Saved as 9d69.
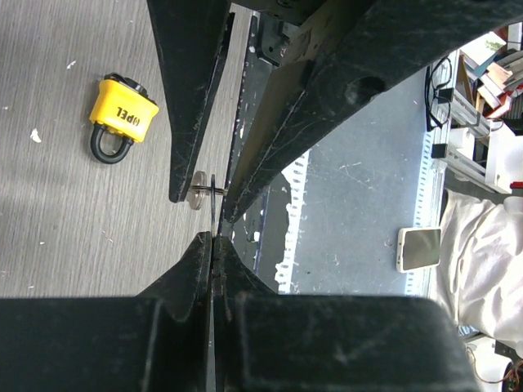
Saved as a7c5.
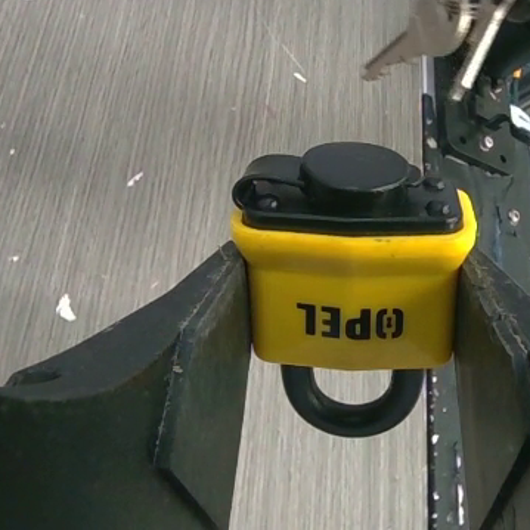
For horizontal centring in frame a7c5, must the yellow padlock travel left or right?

left

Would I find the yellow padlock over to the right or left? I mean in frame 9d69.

left

